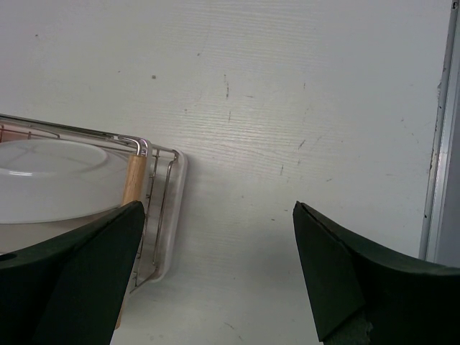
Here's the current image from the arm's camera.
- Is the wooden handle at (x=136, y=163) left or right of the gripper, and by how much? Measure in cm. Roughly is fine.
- Left 7 cm.
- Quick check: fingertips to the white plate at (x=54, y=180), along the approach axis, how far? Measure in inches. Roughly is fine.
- About 3 in.
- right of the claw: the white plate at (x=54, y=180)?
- No.
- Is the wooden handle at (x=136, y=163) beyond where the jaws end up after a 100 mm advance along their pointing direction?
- No.
